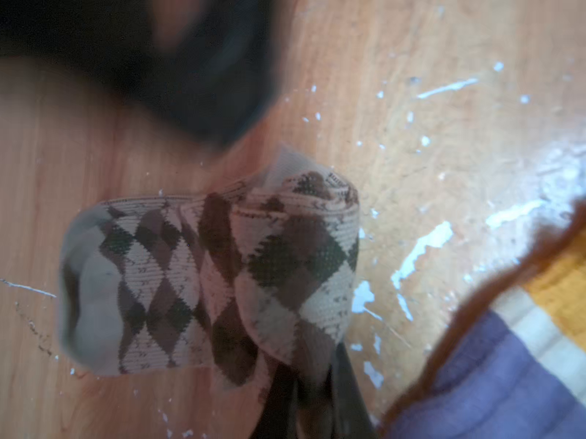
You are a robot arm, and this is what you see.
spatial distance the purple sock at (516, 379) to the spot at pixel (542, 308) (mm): 23
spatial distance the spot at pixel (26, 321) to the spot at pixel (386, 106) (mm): 293
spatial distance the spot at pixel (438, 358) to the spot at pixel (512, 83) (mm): 101
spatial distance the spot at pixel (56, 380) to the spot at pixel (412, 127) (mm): 279
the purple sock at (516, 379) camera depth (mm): 76
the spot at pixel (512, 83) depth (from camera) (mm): 83
